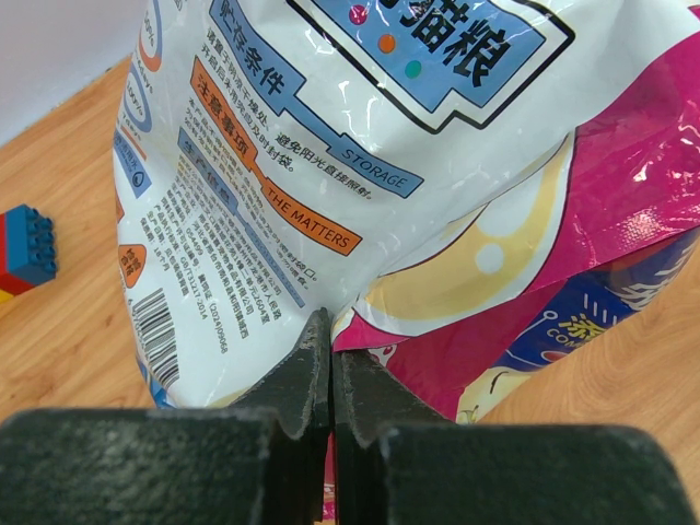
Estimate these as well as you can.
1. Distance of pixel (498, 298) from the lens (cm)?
9.5 cm
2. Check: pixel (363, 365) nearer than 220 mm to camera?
Yes
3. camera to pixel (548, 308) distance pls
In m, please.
0.143 m
